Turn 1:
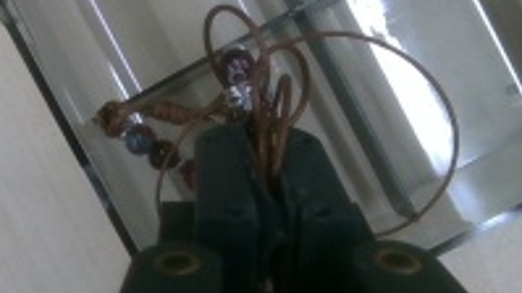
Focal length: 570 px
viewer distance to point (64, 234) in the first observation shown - 168 mm.
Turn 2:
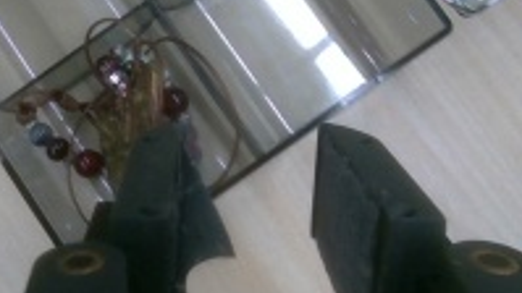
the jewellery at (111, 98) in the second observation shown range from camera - 181 mm.
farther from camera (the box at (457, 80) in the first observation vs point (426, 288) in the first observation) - The box at (457, 80) in the first observation.
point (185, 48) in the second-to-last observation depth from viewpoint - 164 mm.
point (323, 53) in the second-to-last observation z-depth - 166 mm.
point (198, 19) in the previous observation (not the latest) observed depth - 163 mm.
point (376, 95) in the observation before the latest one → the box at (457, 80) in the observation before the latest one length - 23 mm.
